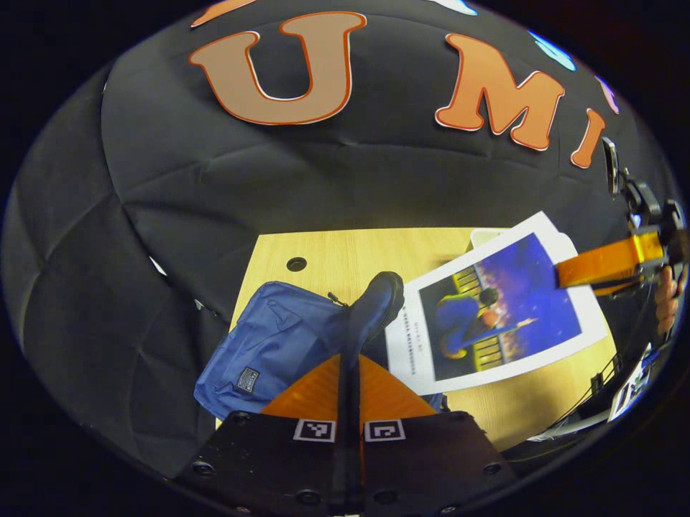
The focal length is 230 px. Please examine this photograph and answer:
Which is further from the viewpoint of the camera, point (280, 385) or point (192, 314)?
point (192, 314)

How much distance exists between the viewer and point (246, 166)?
1.539 feet

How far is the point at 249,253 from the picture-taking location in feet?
2.438

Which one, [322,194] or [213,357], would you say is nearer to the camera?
[213,357]

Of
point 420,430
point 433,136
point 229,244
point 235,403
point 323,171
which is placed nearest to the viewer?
point 420,430

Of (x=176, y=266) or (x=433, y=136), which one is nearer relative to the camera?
(x=433, y=136)

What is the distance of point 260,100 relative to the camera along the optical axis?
320 millimetres

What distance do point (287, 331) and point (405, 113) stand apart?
1.756ft

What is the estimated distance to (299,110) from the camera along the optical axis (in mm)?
356

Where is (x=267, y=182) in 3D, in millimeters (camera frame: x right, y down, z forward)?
(-195, -218, 529)

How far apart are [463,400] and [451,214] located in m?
0.583

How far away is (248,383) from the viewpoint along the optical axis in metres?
0.308

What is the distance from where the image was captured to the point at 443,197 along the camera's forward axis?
1.945 feet

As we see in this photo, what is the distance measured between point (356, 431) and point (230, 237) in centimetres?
70.3

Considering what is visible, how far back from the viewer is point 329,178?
54.1 centimetres

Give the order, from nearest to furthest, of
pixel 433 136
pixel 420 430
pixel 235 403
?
pixel 420 430 → pixel 235 403 → pixel 433 136

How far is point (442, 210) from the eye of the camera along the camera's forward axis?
2.088 ft

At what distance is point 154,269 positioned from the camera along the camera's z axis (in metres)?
0.516

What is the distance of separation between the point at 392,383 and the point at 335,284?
0.485 m

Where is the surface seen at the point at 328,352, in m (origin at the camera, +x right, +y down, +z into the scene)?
(-0.029, 0.186, 0.371)

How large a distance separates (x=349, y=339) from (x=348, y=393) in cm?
5.3

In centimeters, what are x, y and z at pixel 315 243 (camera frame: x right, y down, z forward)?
(-9.1, -5.1, 69.7)

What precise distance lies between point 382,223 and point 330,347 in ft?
1.516
